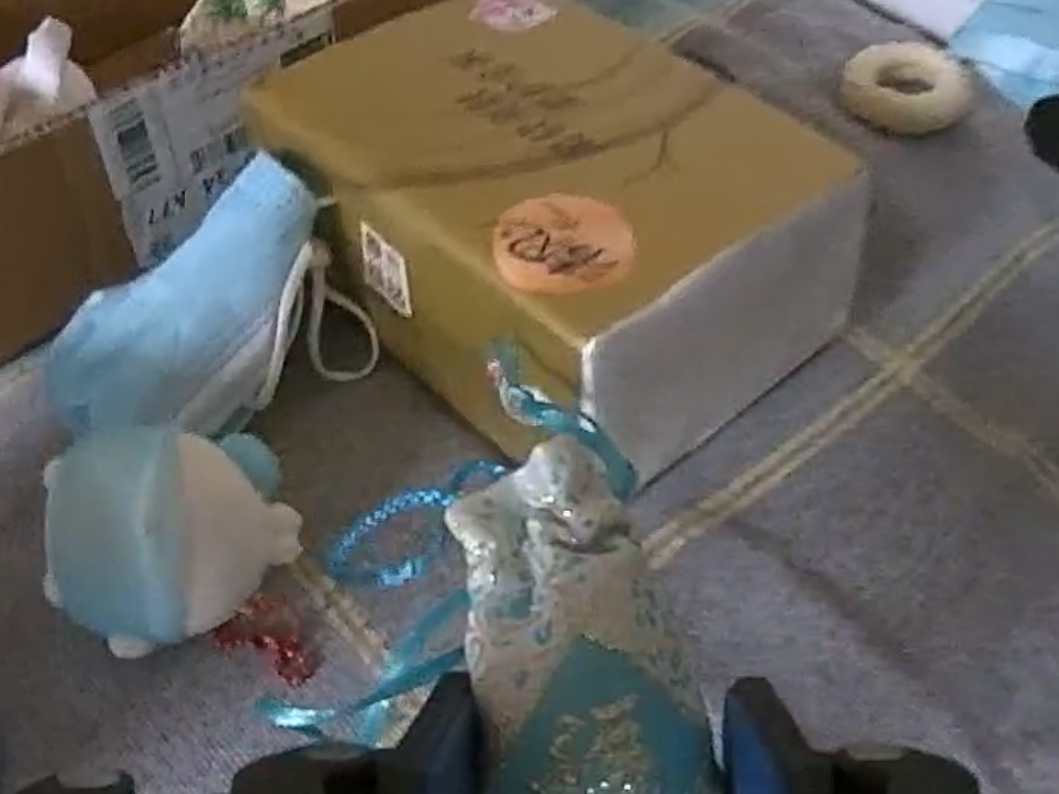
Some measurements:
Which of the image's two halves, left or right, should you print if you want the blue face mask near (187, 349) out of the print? right
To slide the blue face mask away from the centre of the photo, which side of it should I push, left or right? right
